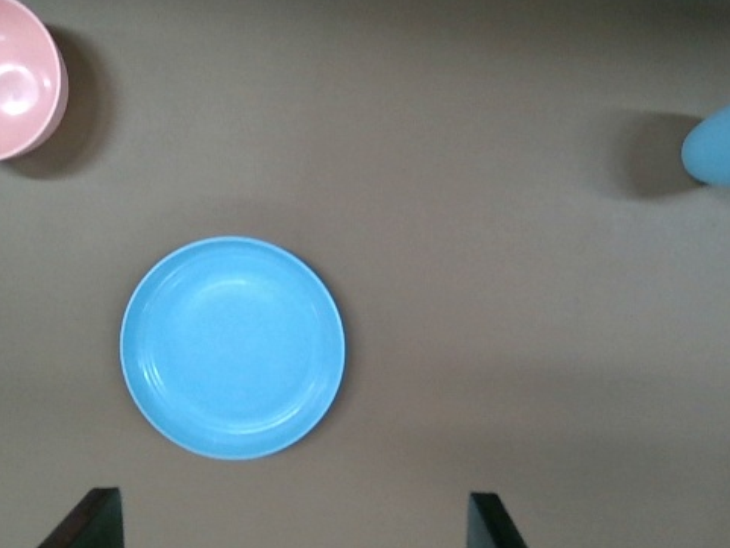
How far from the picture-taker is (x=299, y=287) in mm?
528

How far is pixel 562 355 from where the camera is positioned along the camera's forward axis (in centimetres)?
54.7

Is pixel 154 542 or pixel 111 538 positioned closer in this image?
pixel 111 538

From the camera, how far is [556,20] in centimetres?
52.9

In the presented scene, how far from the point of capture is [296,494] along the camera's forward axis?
546 mm

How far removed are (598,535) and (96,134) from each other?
59.8 centimetres

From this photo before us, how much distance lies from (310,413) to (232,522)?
0.443 ft

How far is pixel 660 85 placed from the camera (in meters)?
0.54

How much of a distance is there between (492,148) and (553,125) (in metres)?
0.06

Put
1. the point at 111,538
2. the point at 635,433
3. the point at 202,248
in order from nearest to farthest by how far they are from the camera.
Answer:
1. the point at 111,538
2. the point at 202,248
3. the point at 635,433

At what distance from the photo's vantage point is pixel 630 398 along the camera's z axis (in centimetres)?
55.2

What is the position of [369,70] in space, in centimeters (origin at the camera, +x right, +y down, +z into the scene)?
(0.3, -18.0, 52.6)

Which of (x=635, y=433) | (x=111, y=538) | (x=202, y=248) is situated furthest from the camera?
(x=635, y=433)

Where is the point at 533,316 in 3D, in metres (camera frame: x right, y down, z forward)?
(0.154, 0.039, 0.544)

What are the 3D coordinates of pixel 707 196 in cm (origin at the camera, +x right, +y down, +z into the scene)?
(31.0, -7.0, 54.4)

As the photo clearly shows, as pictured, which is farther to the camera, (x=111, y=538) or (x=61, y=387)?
(x=61, y=387)

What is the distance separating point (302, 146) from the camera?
527mm

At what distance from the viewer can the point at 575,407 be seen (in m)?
0.55

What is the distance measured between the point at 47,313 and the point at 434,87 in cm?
40.8

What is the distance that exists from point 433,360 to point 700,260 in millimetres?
260

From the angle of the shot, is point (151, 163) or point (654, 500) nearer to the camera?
point (151, 163)

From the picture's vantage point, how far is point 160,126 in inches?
20.53

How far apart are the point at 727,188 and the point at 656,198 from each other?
65 mm
